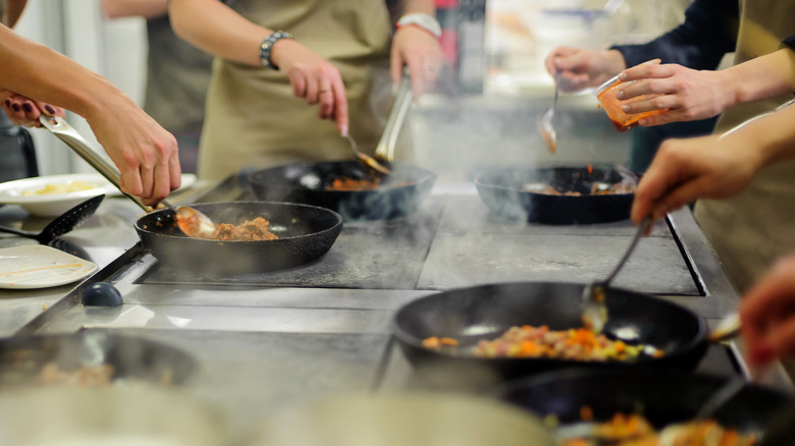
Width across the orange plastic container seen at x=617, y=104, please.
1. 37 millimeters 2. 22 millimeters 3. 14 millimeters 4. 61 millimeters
4.

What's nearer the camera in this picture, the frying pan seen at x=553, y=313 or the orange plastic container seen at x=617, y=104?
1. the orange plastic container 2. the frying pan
2.

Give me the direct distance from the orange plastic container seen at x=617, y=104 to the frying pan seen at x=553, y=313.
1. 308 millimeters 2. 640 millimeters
1.

